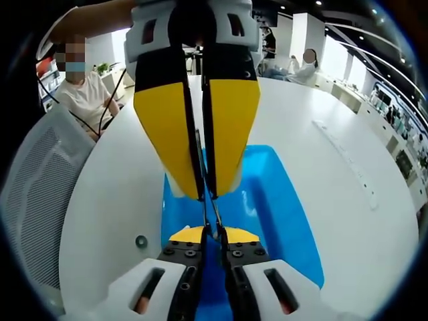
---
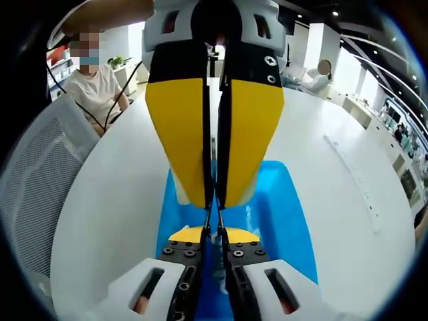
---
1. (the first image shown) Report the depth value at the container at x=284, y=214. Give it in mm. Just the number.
128
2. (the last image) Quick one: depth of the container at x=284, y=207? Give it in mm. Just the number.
129
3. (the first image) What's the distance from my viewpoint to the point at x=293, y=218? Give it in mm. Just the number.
113
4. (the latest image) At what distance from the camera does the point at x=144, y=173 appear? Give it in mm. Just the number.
188
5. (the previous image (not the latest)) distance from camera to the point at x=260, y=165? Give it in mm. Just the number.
172
